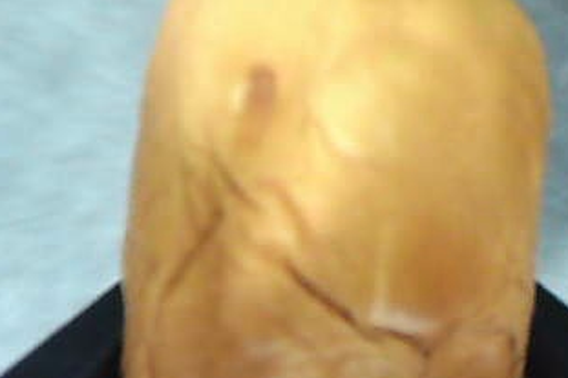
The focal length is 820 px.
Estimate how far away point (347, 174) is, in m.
0.079
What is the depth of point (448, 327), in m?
0.081
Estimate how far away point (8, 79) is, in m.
0.163
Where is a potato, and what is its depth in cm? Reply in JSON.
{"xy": [340, 156], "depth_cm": 7.9}
